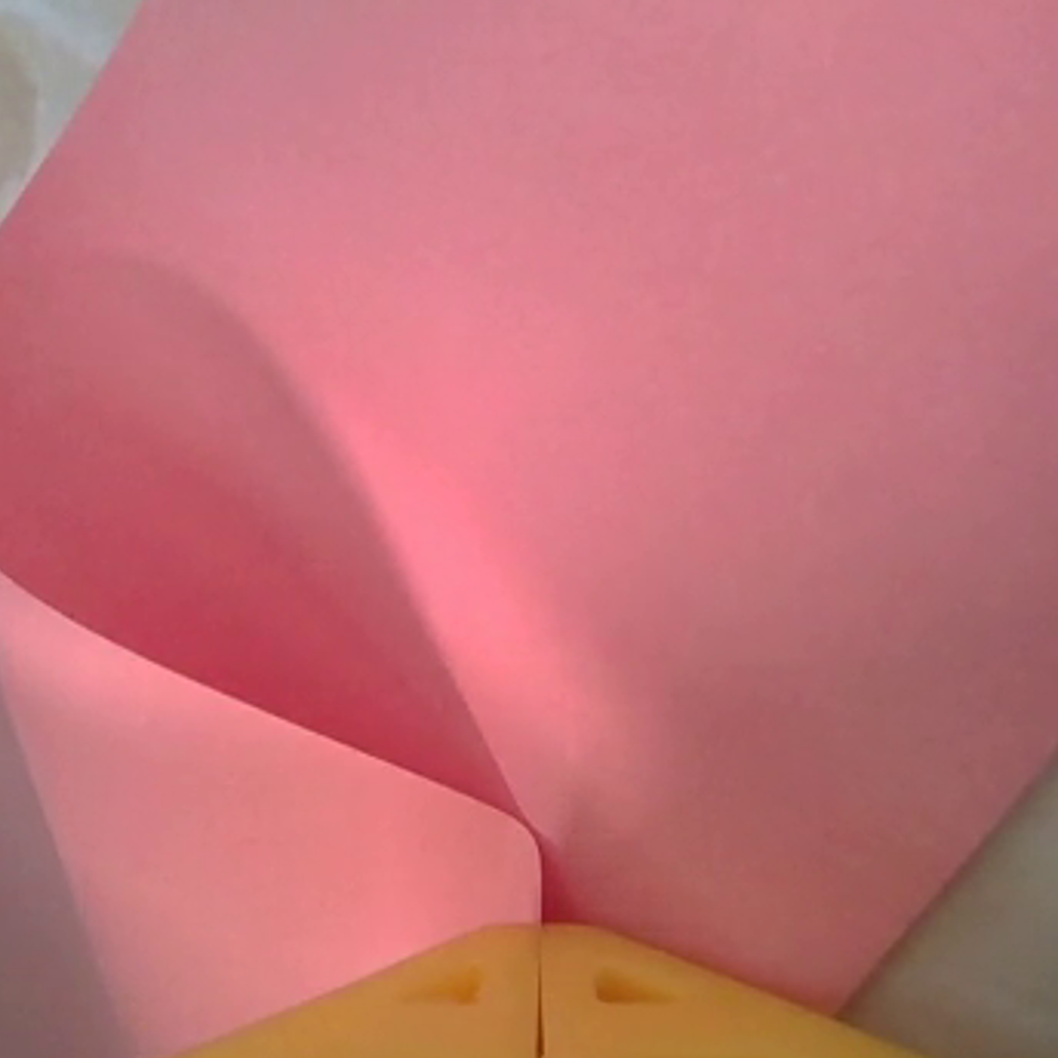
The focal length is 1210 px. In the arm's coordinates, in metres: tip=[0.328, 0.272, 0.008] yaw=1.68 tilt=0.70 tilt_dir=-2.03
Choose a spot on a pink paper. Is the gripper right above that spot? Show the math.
Pink paper: at (668, 284)
Going straight down, the gripper lands at: (550, 983)
Offset right in the image: about 0.013 m
Offset up in the image: about 0.052 m
Image right, in the arm's axes = (cos(yaw), sin(yaw)) = (cos(1.68), sin(1.68)) = (-0.109, 0.994)
Image up, in the arm's axes = (-sin(yaw), cos(yaw)) = (-0.994, -0.109)
Move = offset right * image right + offset up * image up = 0.013 * (-0.109, 0.994) + 0.052 * (-0.994, -0.109) = (-0.053, 0.007) m
Goal = tip + move = (0.328, 0.272) + (-0.053, 0.007) = (0.275, 0.279) m
Distance to move = sqrt((-0.053)^2 + 0.007^2) = 0.053 m
Lined up (within 0.02 m)? 0.053 >= 0.02, so no
